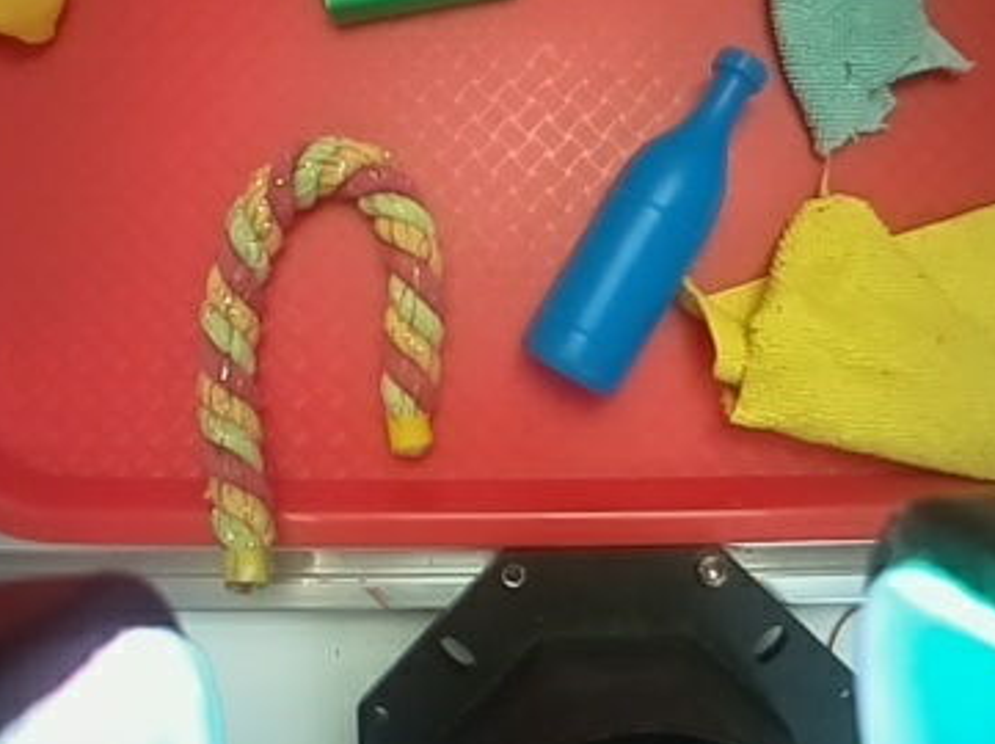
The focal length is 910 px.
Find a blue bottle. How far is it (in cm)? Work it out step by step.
Position in the image: (646, 227)
Endpoints: (564, 375), (753, 55)
Size in pixels = √((753 - 564)² + (375 - 55)²) = 372 px
True size ≈ 10.9 cm
Depth = focal length × true size / size in pixels = 910 × 10.9 / 372 = 26.7 cm
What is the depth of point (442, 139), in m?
0.28
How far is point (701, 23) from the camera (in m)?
0.29
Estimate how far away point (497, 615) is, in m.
0.26
